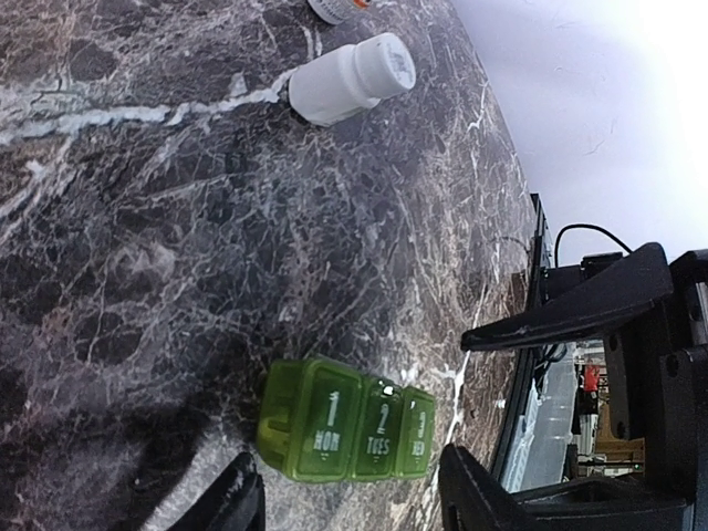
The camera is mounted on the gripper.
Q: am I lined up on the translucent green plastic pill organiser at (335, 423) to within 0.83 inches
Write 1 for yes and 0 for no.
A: 1
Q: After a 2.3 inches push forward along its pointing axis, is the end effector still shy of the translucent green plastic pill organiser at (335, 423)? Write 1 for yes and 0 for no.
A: 0
